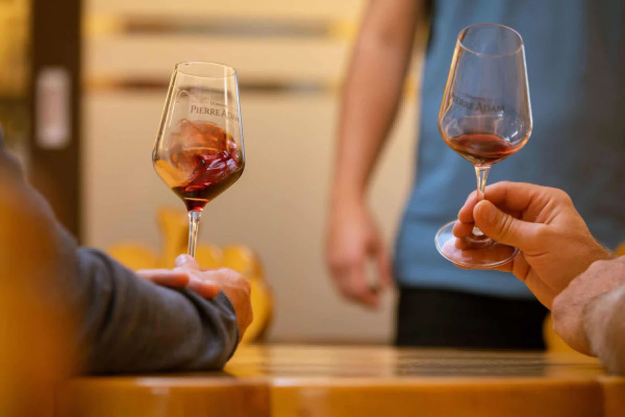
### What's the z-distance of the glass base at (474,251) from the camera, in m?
0.972

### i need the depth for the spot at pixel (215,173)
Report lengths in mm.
940

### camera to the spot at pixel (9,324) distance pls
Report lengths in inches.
29.3

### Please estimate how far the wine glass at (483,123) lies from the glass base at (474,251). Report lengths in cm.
11.0

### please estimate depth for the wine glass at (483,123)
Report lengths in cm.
95.3

